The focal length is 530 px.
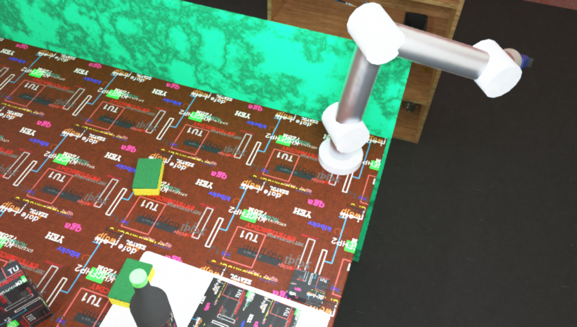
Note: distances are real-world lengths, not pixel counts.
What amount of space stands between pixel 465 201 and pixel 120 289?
1.671 meters

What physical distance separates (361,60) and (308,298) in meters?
0.570

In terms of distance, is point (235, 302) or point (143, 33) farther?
point (143, 33)

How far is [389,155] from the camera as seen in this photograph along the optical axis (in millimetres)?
2557

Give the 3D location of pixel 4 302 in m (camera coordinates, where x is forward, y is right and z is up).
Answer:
(1.088, -0.583, -0.286)

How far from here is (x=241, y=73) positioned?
1.602 metres

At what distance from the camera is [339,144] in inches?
55.21

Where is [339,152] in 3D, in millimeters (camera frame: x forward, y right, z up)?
(1470, 141, 31)

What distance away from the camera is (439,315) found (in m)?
2.048

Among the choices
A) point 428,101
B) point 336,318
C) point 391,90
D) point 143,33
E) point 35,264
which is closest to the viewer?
point 35,264

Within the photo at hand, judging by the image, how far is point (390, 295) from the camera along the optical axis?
2.096 meters

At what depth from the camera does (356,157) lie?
1.506m

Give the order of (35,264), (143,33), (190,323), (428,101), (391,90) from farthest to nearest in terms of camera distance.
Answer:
(428,101), (143,33), (391,90), (35,264), (190,323)

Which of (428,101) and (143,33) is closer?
(143,33)

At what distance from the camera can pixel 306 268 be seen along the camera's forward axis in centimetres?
131.9

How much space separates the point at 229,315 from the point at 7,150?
838 mm

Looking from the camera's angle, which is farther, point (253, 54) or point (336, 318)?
point (336, 318)

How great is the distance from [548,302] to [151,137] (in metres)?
1.650

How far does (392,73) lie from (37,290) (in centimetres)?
101.7

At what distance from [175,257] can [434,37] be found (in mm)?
820

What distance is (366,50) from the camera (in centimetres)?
117.7

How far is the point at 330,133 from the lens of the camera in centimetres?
142.4

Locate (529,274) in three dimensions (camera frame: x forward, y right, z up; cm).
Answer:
(217.2, 98.8, -45.6)
